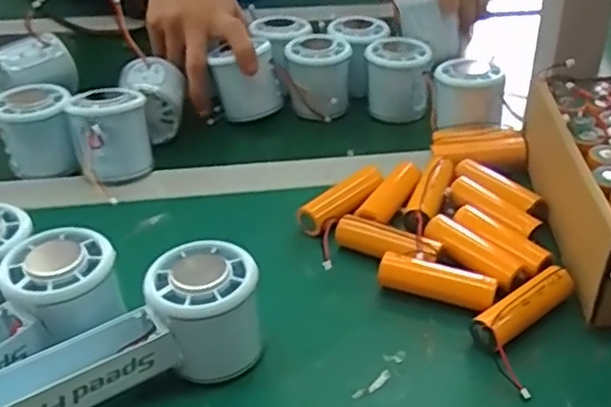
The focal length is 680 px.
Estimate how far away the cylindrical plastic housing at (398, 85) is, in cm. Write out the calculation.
Endpoints: (397, 36), (397, 124)
Physical size: about 7.9 cm
Apparent size = 124 - 36 = 88 px
Distance = focal length * physical size / apparent size = 680 * 7.9 / 88 = 61.0 cm
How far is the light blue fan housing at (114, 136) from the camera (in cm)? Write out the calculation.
Endpoints: (109, 87), (109, 184)
Physical size: about 7.5 cm
Apparent size = 184 - 87 = 97 px
Distance = focal length * physical size / apparent size = 680 * 7.5 / 97 = 52.6 cm
